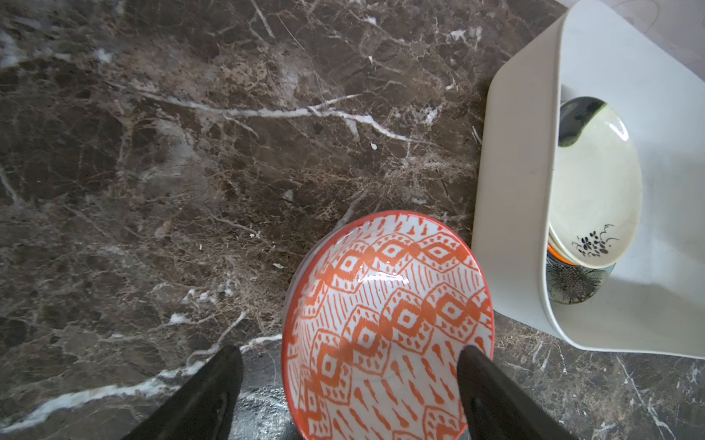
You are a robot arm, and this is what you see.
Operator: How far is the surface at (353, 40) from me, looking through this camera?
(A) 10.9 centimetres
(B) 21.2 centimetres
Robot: (B)
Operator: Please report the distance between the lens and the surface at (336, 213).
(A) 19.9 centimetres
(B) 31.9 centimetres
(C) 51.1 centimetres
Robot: (A)
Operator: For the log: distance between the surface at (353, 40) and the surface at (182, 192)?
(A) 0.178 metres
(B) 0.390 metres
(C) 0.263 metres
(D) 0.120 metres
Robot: (A)
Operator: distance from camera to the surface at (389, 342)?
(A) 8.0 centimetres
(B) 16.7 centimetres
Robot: (B)
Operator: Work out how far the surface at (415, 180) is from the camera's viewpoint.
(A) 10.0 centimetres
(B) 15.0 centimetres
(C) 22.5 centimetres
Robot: (C)
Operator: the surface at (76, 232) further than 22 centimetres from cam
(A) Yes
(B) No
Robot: (B)
